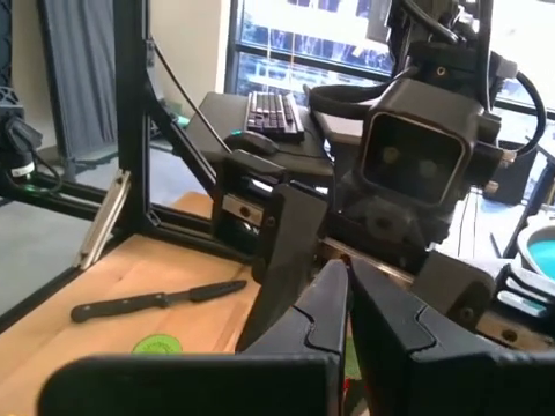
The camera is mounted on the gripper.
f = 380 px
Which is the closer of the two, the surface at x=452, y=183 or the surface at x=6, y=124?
surface at x=452, y=183
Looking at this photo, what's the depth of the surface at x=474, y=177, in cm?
16.8
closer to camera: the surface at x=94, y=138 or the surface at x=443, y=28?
surface at x=443, y=28
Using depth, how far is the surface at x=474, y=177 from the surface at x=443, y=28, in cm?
8.3
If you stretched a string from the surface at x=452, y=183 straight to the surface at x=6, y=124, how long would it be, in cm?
67.5
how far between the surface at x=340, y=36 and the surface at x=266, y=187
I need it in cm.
340.7
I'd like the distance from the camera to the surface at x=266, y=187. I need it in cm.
19.8
